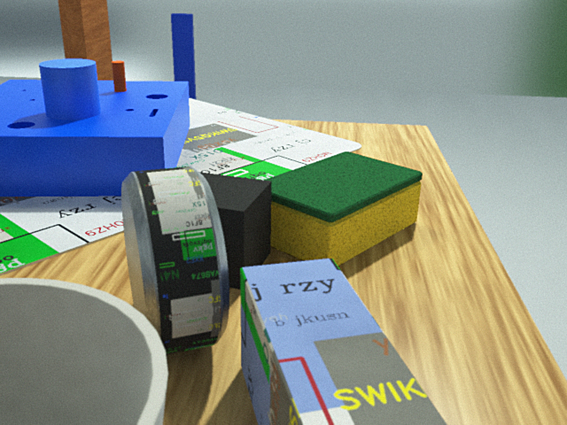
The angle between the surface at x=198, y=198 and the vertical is 62°.
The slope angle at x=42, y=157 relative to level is 90°.
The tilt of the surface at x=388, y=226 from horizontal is 90°.
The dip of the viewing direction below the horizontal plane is 24°.
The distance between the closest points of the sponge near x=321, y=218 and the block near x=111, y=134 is 10 cm.
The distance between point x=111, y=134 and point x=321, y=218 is 19 cm.
